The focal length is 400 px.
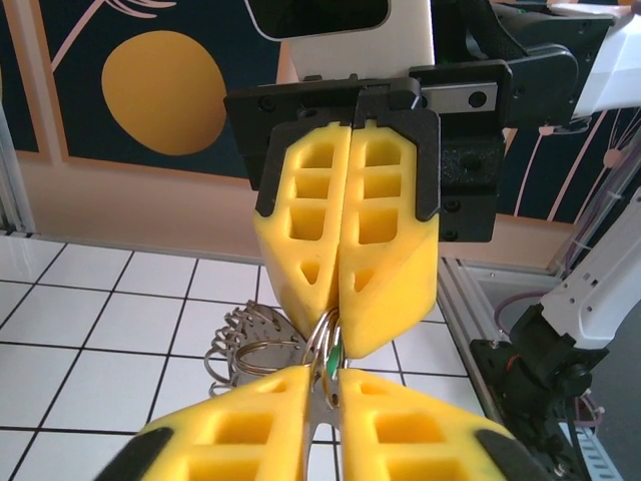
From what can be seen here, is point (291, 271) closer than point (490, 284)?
Yes

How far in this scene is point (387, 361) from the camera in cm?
54.1

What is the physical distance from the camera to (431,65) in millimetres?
142

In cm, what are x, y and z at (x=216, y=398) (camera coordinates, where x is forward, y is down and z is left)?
(7.5, 3.0, 1.9)

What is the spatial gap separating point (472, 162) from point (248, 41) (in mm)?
489

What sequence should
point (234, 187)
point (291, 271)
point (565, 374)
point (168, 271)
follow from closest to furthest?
point (291, 271) < point (565, 374) < point (168, 271) < point (234, 187)

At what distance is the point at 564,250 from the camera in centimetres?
78.0

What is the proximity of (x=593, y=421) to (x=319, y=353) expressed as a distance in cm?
58.4

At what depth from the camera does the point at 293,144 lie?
0.127 m

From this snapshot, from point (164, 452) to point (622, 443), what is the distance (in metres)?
0.645

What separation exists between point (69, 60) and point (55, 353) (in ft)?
1.280

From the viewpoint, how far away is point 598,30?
0.202 m

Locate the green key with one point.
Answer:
(332, 363)

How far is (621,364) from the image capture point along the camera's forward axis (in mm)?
612

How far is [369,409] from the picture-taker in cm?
7.1

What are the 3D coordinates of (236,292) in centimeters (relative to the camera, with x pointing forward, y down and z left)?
(59.8, 7.4, 12.3)

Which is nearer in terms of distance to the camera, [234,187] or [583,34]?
[583,34]

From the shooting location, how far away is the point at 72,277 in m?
0.560
